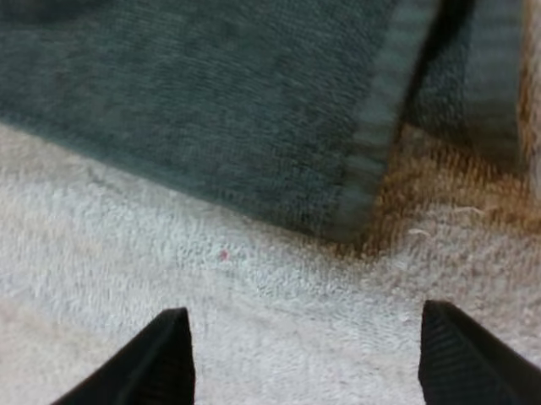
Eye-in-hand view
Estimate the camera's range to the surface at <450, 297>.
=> I'd say 17.2 cm.
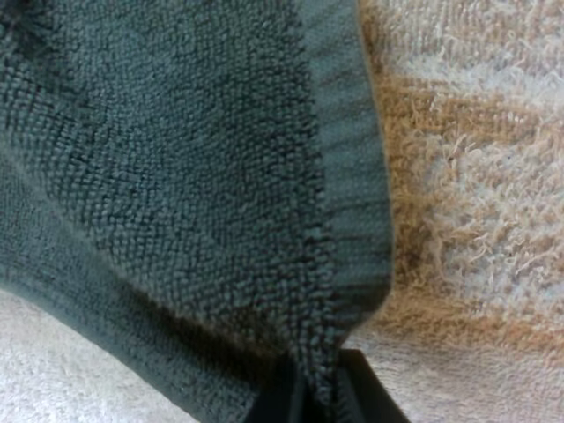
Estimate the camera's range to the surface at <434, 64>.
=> I'd say 16.9 cm.
